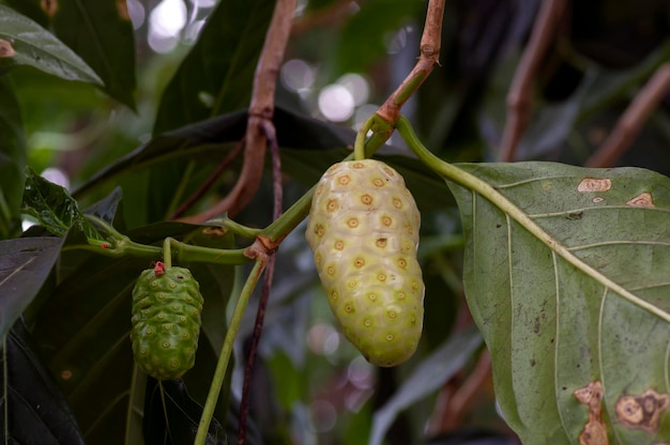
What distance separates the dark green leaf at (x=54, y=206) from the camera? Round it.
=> Roughly 60 centimeters.
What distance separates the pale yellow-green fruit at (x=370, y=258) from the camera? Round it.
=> Roughly 55 centimeters.
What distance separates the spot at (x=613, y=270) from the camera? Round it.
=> Roughly 58 centimeters.
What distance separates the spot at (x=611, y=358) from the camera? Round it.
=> Roughly 56 centimeters.
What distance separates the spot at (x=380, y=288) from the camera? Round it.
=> Roughly 54 centimeters.
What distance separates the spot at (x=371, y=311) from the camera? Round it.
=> Roughly 53 centimeters.
